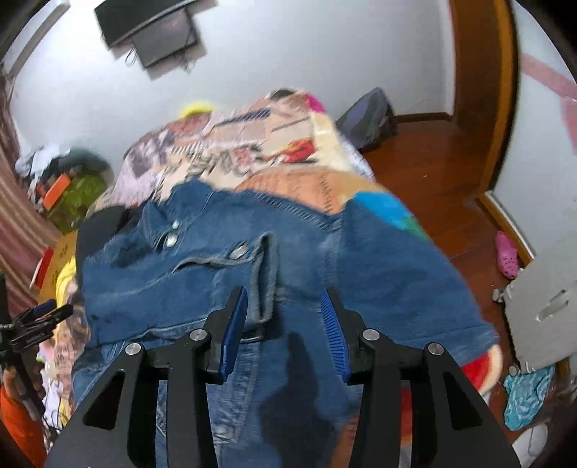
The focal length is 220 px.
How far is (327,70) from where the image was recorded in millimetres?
1110

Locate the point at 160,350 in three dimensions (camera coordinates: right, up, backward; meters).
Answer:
(-0.045, -0.042, -0.067)

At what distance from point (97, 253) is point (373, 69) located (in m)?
1.739

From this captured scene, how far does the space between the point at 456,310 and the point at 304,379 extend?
0.154m

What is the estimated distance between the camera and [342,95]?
4.129ft

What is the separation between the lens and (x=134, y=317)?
0.222 meters

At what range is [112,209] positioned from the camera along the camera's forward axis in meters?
0.482

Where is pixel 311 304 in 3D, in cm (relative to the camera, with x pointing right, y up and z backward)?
(2.4, -5.3, -17.6)

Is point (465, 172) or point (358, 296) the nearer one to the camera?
point (358, 296)

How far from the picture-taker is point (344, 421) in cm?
10.8

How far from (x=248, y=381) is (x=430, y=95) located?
209.0 cm

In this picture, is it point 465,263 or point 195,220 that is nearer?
point 195,220

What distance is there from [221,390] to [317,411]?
71 millimetres

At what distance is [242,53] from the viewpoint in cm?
96.9

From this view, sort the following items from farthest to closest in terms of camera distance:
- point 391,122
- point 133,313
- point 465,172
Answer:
point 391,122, point 465,172, point 133,313

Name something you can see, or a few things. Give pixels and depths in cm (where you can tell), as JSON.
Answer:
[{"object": "pink clog", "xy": [506, 259]}, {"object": "jeans", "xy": [252, 259], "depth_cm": 19.2}]

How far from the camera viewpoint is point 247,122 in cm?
62.5

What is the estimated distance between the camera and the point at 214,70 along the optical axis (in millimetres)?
1025
